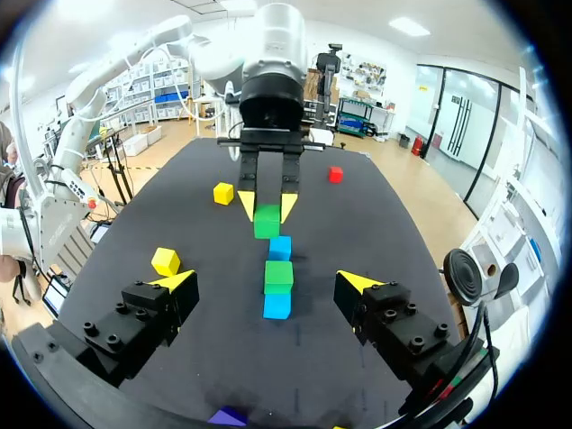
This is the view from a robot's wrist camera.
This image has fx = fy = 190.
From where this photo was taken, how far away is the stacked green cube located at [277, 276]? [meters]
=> about 0.198 m
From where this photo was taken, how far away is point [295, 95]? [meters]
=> about 0.154 m
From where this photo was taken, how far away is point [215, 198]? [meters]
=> about 0.363 m
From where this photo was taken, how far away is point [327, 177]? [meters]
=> about 0.496 m
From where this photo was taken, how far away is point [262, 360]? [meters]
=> about 0.170 m
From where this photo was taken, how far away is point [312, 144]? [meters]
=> about 0.225 m
